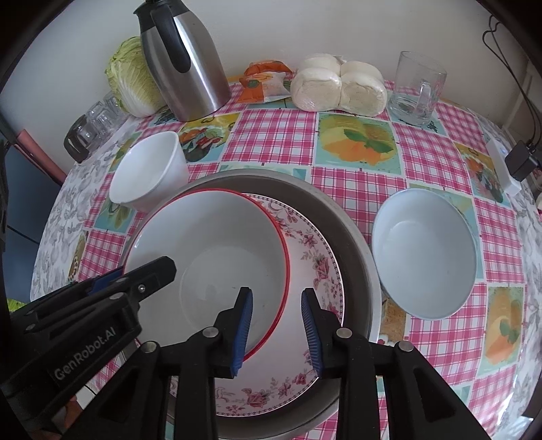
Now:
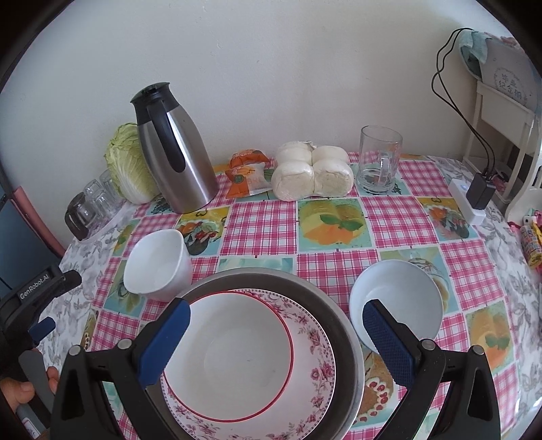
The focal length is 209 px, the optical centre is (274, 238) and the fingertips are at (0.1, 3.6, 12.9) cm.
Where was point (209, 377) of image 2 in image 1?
[183, 303]
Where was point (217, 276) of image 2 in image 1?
[211, 177]
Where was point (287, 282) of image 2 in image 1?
[296, 189]
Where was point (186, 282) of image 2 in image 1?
[177, 188]
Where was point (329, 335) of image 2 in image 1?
[341, 266]
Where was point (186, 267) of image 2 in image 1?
[181, 173]
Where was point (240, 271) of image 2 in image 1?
[239, 173]
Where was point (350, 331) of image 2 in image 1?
[370, 266]
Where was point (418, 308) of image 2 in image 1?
[448, 259]
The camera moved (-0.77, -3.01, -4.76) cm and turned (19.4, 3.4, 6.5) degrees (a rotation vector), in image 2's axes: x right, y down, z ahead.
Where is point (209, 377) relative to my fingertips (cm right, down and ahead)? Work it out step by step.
Same point in image 1: (183, 303)
Lens distortion: too large to triangulate
Depth by eye ~ 18.3 cm
Right of the camera ~ -7.1 cm
Down from the camera ~ 15.2 cm
From the fingertips = (right, down, depth) - fingertips = (-7.1, 15.2, 18.3) - (0.1, 3.6, 12.9) = (-7.2, 11.6, 5.4) cm
Is that point where the fingertips would close? no
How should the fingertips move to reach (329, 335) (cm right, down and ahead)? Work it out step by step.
Same point in image 1: (341, 266)
Lens distortion: too large to triangulate
Depth by eye ~ 17.4 cm
Right of the camera ~ 5.1 cm
Down from the camera ~ 9.0 cm
From the fingertips = (right, down, depth) - fingertips = (5.1, 9.0, 17.4) - (0.1, 3.6, 12.9) = (5.0, 5.4, 4.5) cm
Is that point where the fingertips would close? no
